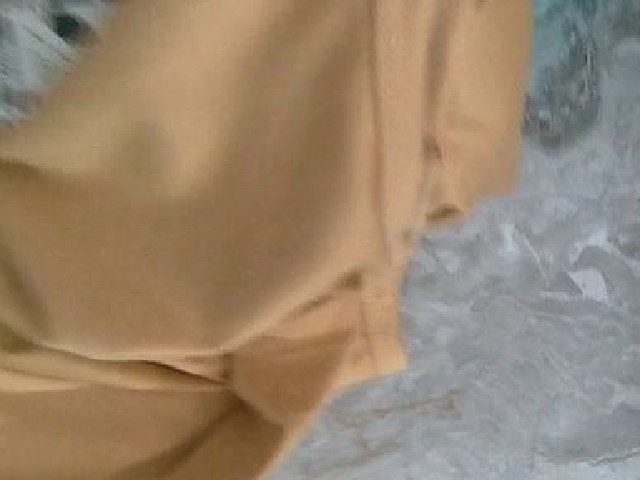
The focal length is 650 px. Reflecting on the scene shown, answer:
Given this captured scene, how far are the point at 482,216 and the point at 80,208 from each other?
0.210m

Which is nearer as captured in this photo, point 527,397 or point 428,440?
point 428,440

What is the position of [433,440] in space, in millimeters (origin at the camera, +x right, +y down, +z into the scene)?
(51, 92, 288)

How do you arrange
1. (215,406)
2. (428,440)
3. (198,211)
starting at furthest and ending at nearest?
(428,440) → (215,406) → (198,211)

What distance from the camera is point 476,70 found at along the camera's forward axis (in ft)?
0.544

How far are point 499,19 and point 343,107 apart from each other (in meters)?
0.044

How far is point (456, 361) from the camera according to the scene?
0.306 meters

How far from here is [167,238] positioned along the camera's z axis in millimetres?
193

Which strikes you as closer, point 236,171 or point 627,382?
point 236,171

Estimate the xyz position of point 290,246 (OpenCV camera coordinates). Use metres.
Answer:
(-0.008, 0.002, 0.181)

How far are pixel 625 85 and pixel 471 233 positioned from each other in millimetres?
201

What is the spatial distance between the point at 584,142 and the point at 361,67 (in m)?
0.290

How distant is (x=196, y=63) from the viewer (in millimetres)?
162

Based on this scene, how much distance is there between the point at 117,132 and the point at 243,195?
0.114 feet

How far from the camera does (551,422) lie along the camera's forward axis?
1.073 ft

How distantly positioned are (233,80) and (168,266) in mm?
60

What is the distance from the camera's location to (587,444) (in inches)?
13.28

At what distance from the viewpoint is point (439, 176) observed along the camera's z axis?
0.622 ft

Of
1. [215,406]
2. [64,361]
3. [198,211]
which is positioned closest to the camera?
[198,211]

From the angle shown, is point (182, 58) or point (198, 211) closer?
point (182, 58)

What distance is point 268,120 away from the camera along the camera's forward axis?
0.562 ft

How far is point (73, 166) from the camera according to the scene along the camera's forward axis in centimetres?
18.4

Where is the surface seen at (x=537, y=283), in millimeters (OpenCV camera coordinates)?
(120, 23, 347)
